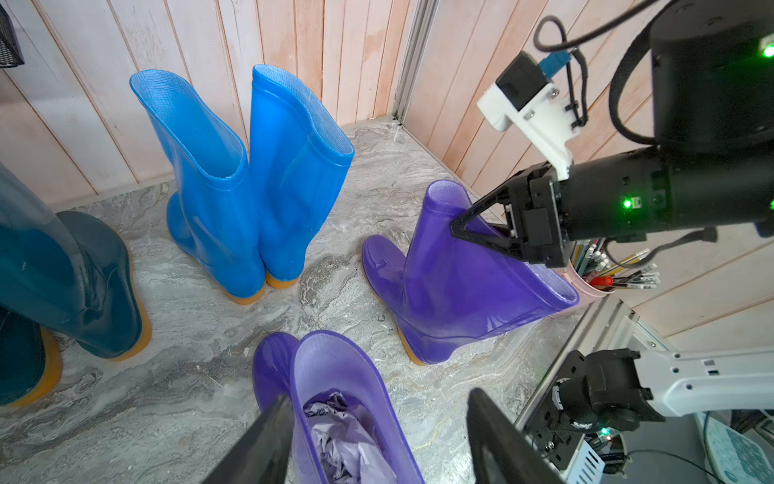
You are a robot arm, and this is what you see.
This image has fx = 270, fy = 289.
Am I to the right of the darker purple rubber boot at (313, 367), meaning I should slide left?
Answer: yes
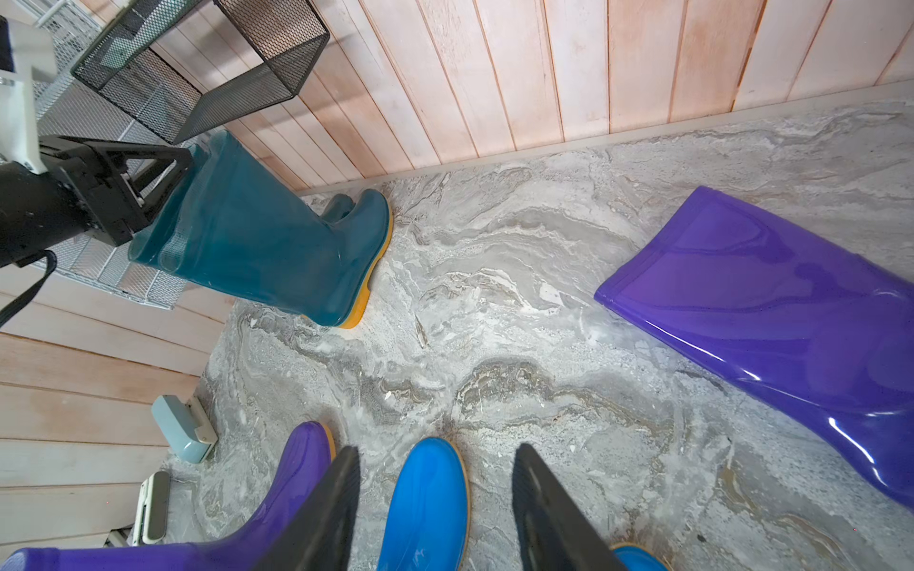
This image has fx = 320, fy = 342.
Am I to the right of the teal boot at (426, 528), meaning I should slide left?
Answer: yes
